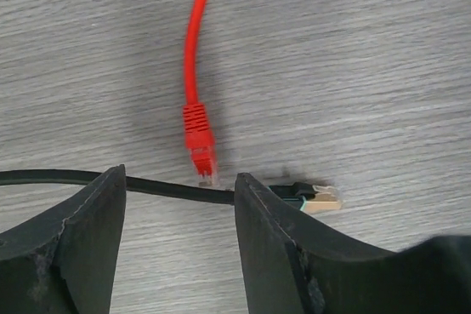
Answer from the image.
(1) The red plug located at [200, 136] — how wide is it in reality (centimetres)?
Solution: Roughly 1.4 cm
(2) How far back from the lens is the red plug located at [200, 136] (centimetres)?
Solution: Roughly 18.7 cm
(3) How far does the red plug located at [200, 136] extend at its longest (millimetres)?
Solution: Roughly 46 mm
